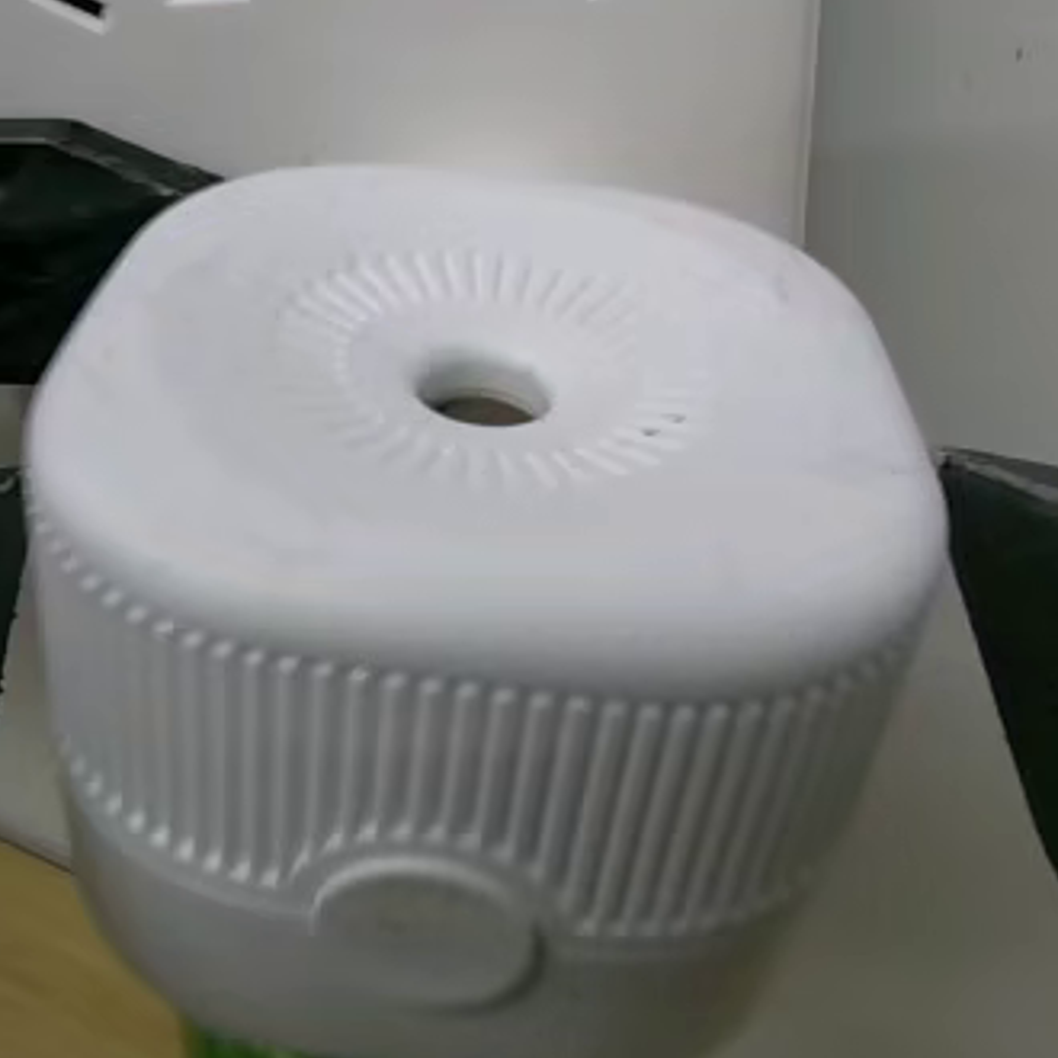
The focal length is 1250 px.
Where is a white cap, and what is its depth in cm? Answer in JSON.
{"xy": [466, 726], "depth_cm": 6.5}
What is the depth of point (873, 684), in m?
0.069
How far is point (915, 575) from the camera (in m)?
0.071
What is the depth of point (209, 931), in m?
0.075
